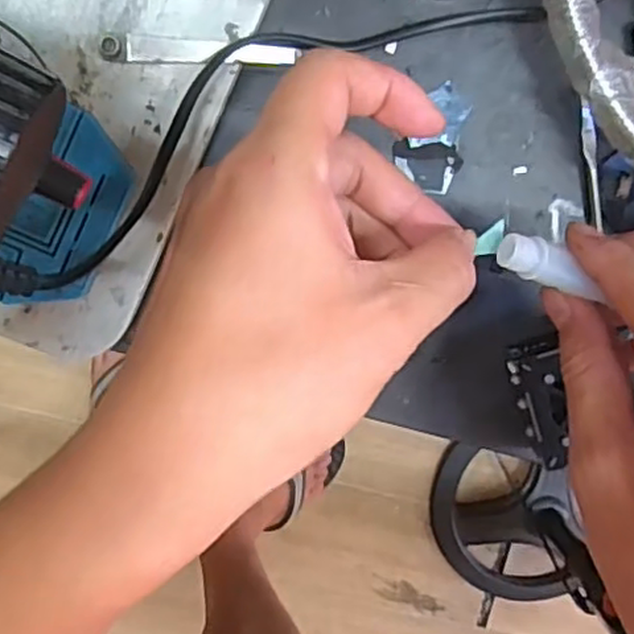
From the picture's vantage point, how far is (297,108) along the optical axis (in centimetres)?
21.5

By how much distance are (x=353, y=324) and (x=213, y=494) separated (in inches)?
2.31

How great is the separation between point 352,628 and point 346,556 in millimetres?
132

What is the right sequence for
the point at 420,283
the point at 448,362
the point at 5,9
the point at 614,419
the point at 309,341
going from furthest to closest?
the point at 448,362, the point at 5,9, the point at 614,419, the point at 420,283, the point at 309,341

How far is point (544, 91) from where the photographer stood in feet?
1.133

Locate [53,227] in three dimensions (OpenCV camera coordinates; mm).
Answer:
(-109, -37, 305)

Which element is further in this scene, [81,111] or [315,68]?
[81,111]

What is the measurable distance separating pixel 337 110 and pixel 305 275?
5.7 centimetres

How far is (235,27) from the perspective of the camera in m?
0.306

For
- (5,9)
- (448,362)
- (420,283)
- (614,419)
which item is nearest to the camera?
(420,283)

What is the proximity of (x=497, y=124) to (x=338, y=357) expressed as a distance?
0.625ft

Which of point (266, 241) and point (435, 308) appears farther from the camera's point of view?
point (435, 308)

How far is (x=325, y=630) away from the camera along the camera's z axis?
124.9 cm

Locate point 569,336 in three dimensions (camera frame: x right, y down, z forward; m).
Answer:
(0.093, 0.007, 0.277)

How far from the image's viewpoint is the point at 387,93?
245 millimetres

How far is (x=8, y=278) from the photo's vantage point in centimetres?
21.5

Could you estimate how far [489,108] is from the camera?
1.131 ft

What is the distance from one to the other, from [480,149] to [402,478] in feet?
2.952

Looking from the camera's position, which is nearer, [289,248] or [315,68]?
[289,248]

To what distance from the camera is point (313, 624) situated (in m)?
1.244

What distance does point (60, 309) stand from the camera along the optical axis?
12.82 inches

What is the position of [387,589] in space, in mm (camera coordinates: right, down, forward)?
(113, 438, 1235)

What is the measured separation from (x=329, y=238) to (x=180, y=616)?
1.161 meters
